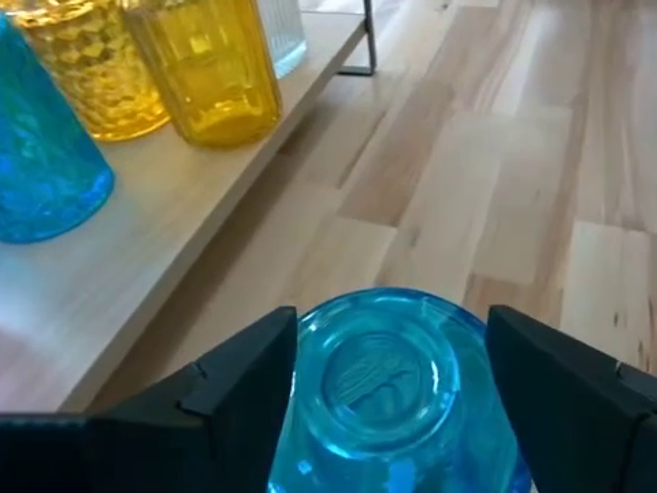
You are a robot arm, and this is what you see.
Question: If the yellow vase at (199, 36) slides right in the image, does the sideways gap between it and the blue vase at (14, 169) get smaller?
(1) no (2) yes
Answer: 1

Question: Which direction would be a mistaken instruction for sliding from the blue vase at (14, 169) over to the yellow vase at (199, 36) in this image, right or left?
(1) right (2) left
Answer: 2

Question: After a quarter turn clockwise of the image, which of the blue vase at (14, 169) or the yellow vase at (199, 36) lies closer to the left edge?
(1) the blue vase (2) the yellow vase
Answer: 1

